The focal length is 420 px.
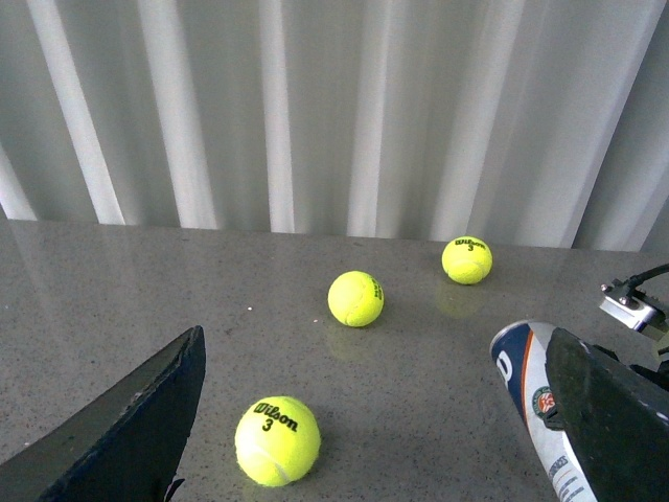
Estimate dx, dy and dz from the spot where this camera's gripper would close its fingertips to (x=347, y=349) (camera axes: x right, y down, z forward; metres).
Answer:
(0.006, 0.085, 0.378)

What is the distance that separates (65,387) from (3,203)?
0.469 m

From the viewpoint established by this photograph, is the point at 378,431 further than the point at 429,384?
No

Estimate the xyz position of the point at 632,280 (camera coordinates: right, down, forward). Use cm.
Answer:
(21.5, 1.7, 29.8)

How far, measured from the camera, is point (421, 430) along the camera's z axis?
39.2cm

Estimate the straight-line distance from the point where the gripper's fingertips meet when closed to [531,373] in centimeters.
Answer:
27.6

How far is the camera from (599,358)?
86 millimetres

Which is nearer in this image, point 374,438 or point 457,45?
point 374,438

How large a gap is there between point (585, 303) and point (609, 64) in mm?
327

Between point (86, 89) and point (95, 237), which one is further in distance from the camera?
point (95, 237)

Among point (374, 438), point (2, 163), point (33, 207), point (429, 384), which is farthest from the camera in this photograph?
point (33, 207)

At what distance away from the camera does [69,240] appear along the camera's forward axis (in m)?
0.656

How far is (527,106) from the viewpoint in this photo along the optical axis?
0.608m

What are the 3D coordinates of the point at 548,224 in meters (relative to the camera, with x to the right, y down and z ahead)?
(0.361, -0.055, 0.700)

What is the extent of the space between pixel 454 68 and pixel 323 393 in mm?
468

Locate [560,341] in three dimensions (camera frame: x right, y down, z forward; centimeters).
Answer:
(5.2, 1.9, 9.5)

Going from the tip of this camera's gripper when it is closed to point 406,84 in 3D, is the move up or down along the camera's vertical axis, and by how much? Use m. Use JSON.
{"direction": "up", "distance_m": 0.263}

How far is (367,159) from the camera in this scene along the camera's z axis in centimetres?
64.0

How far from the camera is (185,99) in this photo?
593mm

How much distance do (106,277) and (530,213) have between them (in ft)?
2.193

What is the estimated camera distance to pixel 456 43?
56.3 centimetres

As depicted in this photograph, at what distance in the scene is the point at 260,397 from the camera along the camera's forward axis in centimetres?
41.5

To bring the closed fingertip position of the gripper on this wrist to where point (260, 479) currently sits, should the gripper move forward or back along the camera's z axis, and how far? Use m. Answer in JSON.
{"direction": "forward", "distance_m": 0.212}

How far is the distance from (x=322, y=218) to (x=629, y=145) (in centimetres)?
49.1

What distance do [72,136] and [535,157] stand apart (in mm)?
717

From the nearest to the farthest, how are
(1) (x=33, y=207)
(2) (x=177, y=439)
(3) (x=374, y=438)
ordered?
(2) (x=177, y=439) → (3) (x=374, y=438) → (1) (x=33, y=207)

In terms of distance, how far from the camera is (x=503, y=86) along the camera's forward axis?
0.575m
